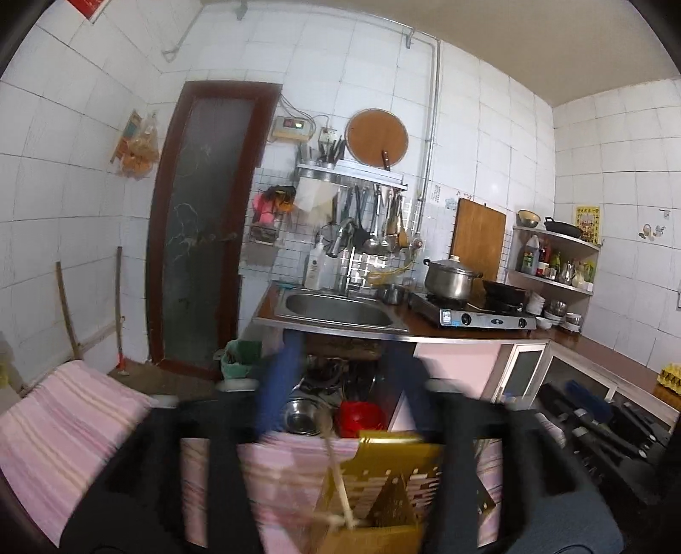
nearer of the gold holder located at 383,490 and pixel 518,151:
the gold holder located at 383,490
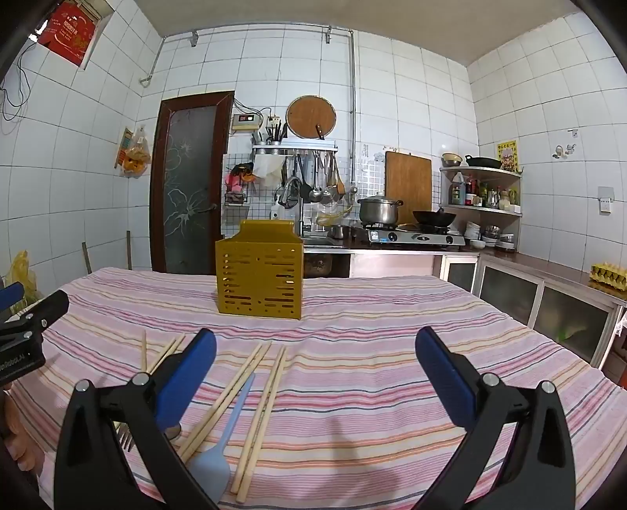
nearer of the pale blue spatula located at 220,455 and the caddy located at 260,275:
the pale blue spatula
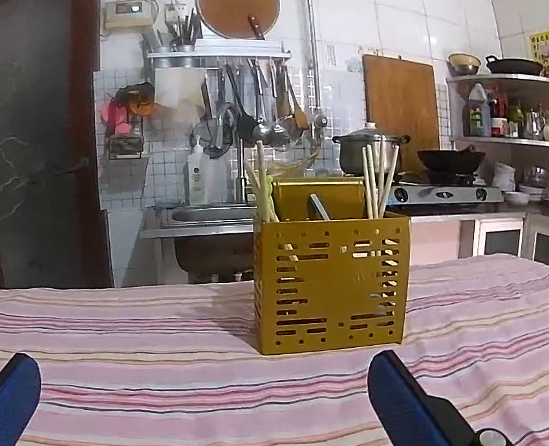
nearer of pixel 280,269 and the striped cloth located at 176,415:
the striped cloth located at 176,415
